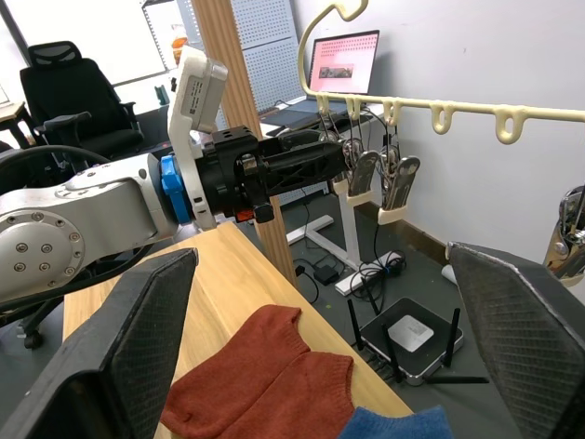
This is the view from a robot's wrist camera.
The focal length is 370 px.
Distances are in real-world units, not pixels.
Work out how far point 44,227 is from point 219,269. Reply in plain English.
The straight-line distance between point 44,227 and point 219,269 is 32.1cm.
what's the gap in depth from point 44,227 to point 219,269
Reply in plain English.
The extra depth of point 219,269 over point 44,227 is 31.2cm.
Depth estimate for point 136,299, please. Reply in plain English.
From the viewpoint of this photo, point 136,299 is 7.1cm away.
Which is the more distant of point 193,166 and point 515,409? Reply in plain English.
Comparing point 193,166 with point 515,409, the object at greater depth is point 193,166.
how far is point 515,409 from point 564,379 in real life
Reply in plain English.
The vector from point 564,379 to point 515,409 has a length of 1.8cm.
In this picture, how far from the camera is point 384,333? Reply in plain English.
In camera coordinates, point 384,333 has a depth of 91.1cm.
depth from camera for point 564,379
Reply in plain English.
From the lens, point 564,379 is about 6.2cm away.
